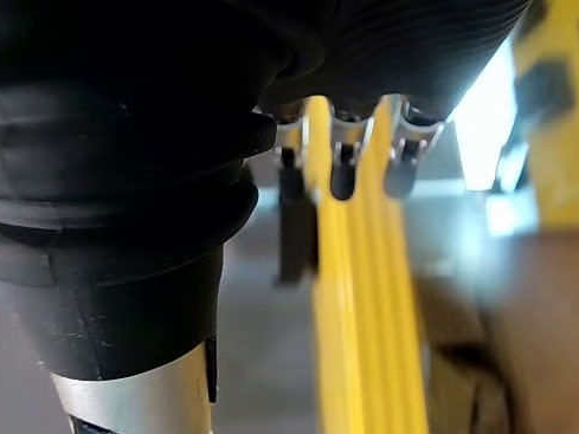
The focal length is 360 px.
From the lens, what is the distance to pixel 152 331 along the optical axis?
0.07 m

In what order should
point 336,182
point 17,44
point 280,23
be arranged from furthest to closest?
1. point 336,182
2. point 280,23
3. point 17,44

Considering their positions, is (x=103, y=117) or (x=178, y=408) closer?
(x=103, y=117)

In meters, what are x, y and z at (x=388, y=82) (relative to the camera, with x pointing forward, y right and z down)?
(0.100, 0.027, -0.037)

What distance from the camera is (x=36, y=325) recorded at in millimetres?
65

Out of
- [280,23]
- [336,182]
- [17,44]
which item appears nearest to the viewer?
[17,44]

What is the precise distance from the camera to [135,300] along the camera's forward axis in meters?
0.06

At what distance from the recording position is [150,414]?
7.8 centimetres

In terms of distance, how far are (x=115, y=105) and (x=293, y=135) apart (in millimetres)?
113

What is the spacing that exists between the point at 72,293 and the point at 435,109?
0.10 metres

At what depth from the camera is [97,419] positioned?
7.6 cm

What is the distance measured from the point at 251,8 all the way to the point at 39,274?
5.4cm

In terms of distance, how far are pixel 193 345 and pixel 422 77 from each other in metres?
0.09

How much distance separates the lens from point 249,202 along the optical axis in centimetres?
7.3

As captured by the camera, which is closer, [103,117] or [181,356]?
[103,117]

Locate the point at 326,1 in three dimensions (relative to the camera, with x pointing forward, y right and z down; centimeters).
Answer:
(6.9, 0.7, -4.0)

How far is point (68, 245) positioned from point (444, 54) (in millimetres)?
89

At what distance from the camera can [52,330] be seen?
0.07m

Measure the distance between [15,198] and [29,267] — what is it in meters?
0.01

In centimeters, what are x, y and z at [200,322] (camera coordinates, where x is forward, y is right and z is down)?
(7.7, -1.9, 2.3)

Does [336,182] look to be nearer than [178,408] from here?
No

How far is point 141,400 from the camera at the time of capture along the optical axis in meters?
0.08

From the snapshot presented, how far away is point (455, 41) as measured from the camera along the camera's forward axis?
83 millimetres
